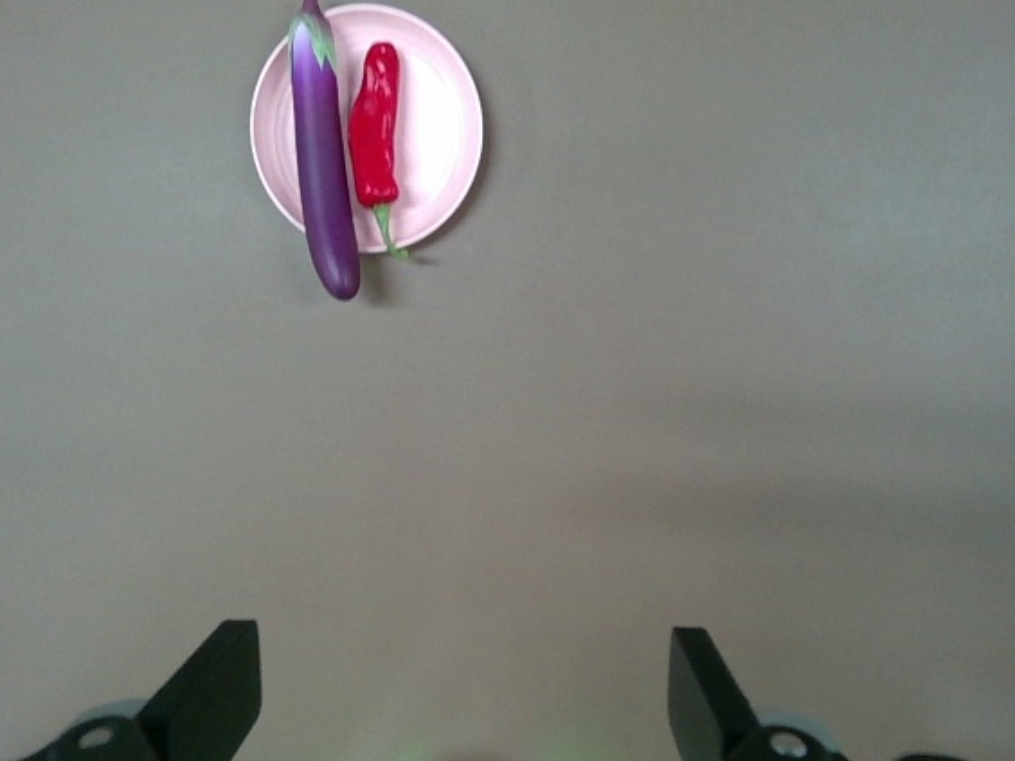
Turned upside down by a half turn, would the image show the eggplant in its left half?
no
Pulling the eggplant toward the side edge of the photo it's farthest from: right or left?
right
